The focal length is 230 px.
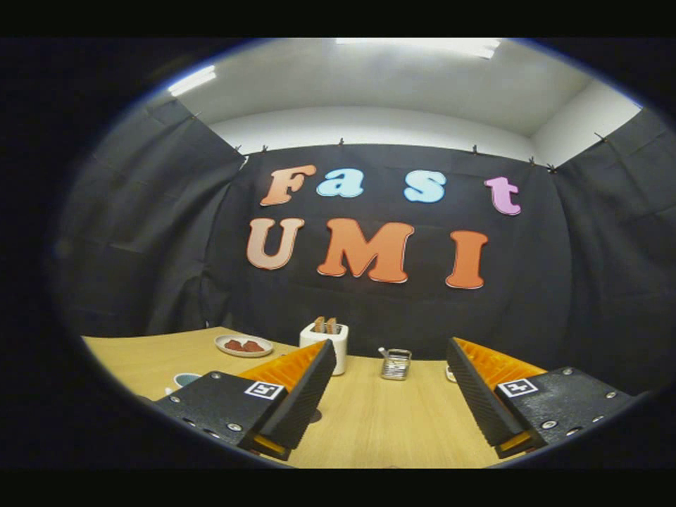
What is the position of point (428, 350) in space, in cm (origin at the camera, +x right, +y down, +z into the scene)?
(35.7, 46.2, 82.0)

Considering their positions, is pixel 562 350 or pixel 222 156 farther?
pixel 222 156

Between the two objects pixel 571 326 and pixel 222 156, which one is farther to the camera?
pixel 222 156

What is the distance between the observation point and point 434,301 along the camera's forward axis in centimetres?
86.2

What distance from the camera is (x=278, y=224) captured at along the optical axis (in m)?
1.120

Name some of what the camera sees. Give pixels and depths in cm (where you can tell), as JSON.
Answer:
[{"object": "cup", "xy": [185, 379]}, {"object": "white toaster", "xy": [341, 351]}, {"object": "wooden table", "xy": [378, 422], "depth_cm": 35.6}, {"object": "small metal rack", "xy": [396, 364]}, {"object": "plate", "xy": [243, 345]}]

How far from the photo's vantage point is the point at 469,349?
111mm

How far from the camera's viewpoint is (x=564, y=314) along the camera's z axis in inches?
26.12

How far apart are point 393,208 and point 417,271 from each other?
1.127 feet

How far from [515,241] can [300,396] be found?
44.11 inches

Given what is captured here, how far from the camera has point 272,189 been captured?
46.79 inches

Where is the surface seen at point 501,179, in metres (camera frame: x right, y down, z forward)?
(0.809, -0.457, 0.912)

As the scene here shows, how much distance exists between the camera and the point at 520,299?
76.0 cm

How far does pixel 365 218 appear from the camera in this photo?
101.4 cm

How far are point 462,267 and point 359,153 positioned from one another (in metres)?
0.841

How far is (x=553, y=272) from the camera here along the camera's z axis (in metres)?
0.733

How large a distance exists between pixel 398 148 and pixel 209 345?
53.98 inches

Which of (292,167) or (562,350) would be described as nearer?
(562,350)
